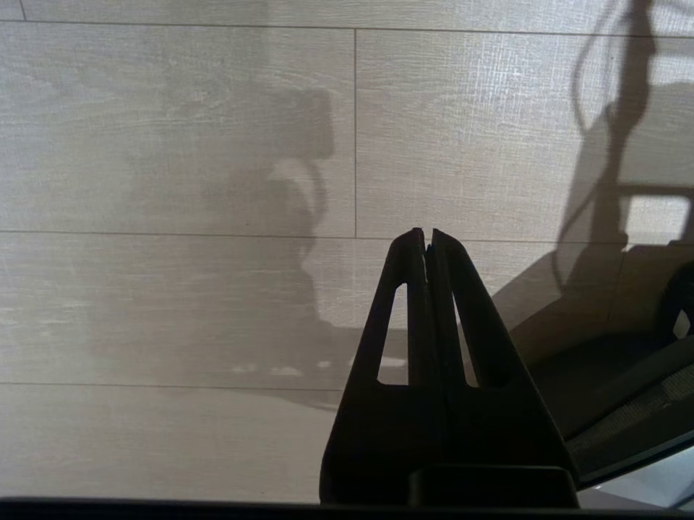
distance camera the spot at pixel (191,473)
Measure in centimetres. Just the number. 63.7
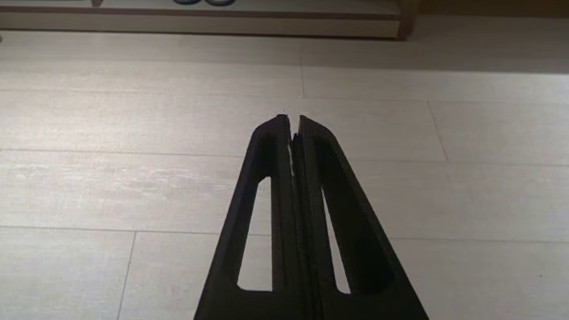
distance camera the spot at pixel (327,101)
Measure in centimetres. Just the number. 123.1
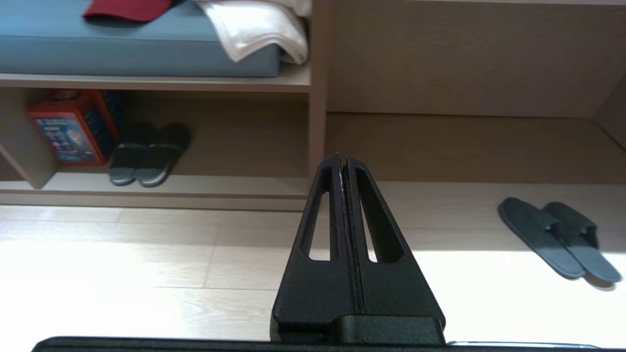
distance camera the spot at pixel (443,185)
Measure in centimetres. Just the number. 105.8
